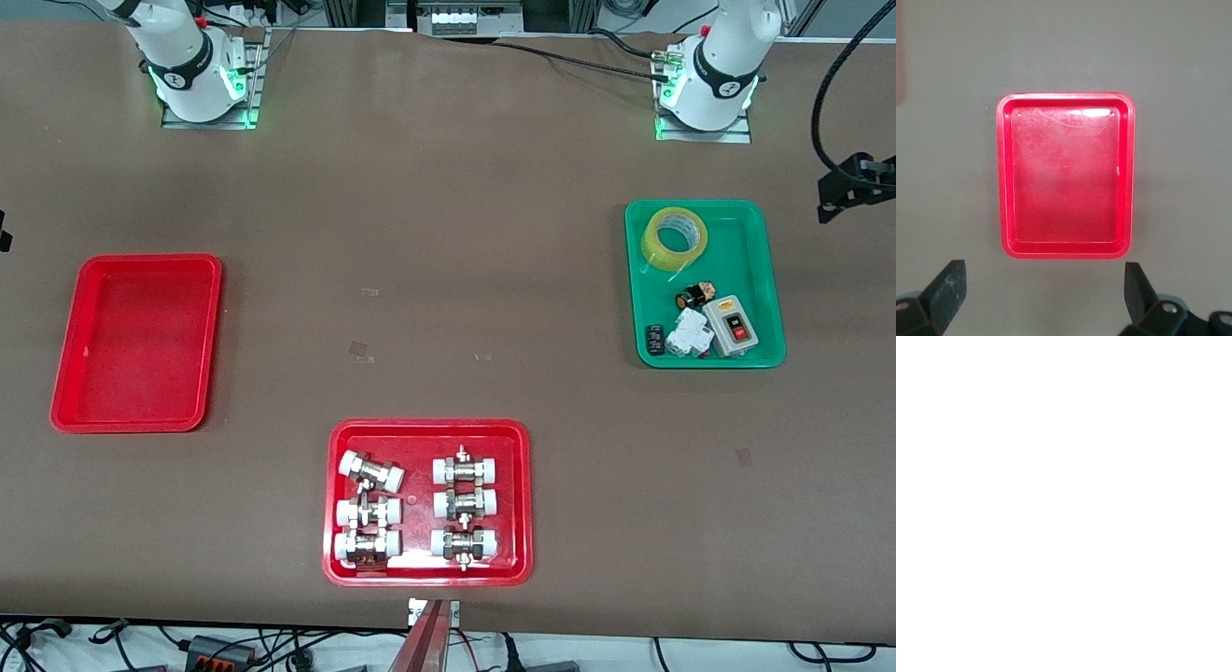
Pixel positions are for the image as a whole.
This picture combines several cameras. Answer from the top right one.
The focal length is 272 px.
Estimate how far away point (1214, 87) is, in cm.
53.3
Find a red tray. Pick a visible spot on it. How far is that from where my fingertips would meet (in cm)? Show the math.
Where the fingertips would meet: at (1047, 267), depth: about 16.4 cm
Red tray: at (1064, 182), depth: about 56.5 cm
Forward = object depth - fingertip depth = 56.5 - 16.4 = 40.1 cm
Right of the fingertips: about 0.8 cm
Down from the fingertips: about -3.2 cm
Distance = sqrt(forward^2 + right^2 + down^2) = sqrt(40.1^2 + 0.8^2 + (-3.2)^2) = 40.2 cm
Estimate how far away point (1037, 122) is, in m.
0.549
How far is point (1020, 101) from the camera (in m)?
0.526
